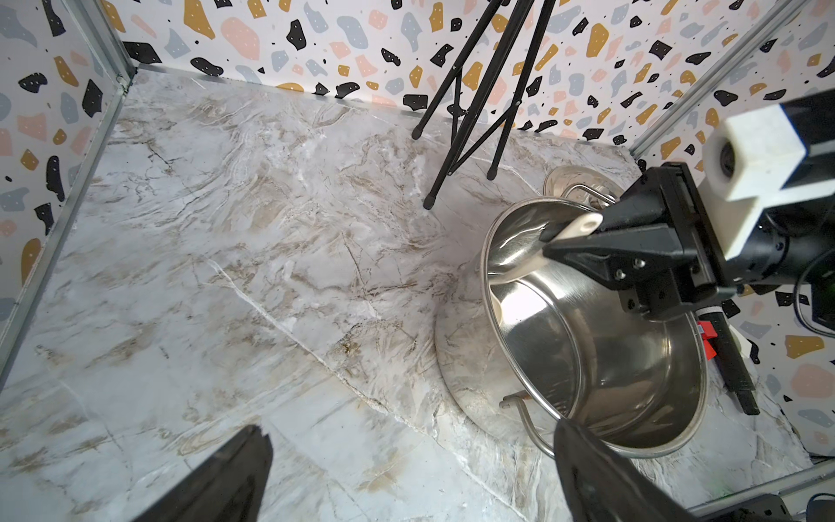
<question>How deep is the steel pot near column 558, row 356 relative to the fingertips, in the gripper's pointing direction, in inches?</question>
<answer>about 11.3 in</answer>
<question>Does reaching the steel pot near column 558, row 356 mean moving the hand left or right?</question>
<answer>right</answer>
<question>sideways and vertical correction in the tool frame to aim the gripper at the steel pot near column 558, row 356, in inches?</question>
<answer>right: 8.9 in, down: 8.9 in</answer>
